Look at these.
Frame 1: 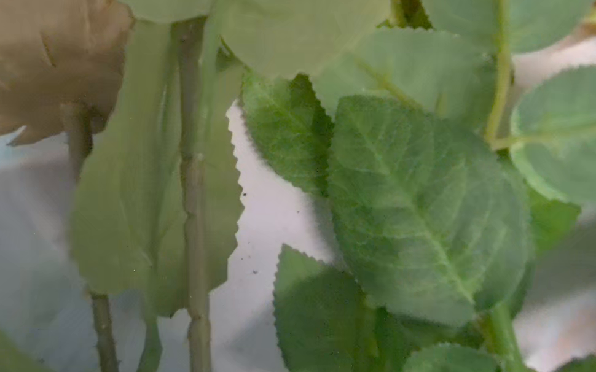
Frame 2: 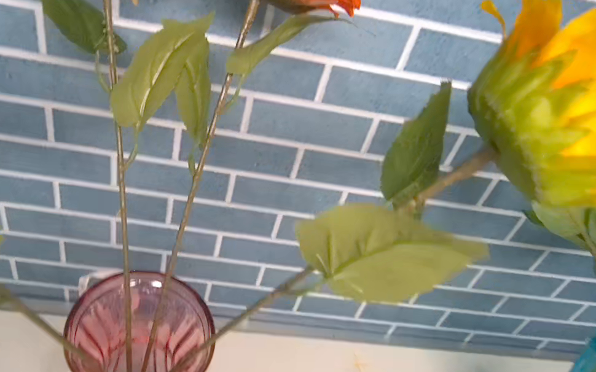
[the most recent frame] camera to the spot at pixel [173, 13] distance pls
That's 34 cm.

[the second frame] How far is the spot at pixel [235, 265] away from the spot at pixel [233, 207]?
roughly 9 cm

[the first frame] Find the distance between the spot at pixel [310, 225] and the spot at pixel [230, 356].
About 4 cm apart.

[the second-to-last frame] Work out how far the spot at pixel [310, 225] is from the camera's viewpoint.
12 cm or so.

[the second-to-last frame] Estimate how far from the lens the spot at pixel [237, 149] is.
Close to 13 cm.

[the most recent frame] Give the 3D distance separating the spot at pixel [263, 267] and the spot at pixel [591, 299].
approx 47 cm

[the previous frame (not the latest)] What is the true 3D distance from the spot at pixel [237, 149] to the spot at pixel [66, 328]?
Somewhere around 7 cm.

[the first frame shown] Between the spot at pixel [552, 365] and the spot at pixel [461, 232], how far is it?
I get 5 cm.

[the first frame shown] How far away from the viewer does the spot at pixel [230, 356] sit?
Its depth is about 11 cm.

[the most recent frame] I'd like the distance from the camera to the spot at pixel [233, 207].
About 45 cm from the camera.

